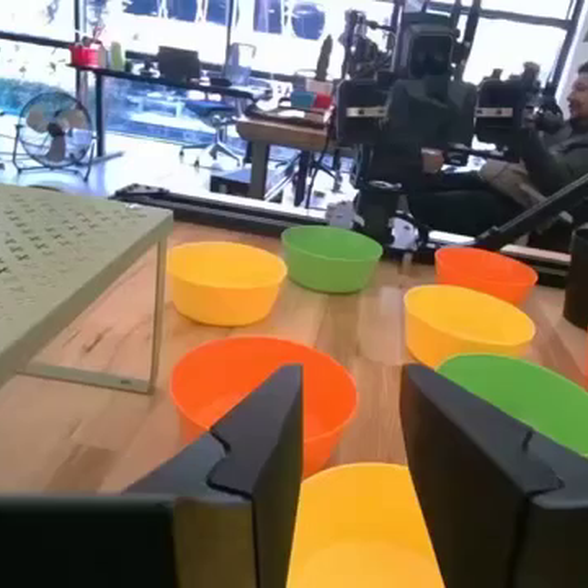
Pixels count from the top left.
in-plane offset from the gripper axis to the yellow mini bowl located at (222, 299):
9 cm left, 11 cm down.
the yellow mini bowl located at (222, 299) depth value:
47 cm.
